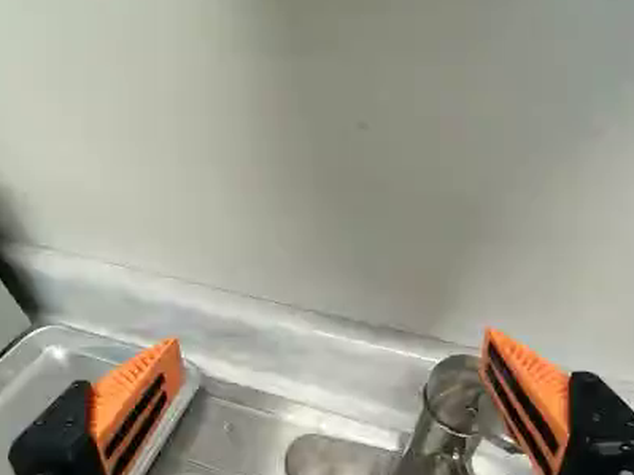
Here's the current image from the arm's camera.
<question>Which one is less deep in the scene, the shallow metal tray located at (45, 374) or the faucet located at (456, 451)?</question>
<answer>the faucet</answer>
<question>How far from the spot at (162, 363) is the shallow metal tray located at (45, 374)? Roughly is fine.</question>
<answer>410 mm</answer>
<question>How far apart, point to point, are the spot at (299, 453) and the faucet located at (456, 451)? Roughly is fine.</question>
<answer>180 mm</answer>
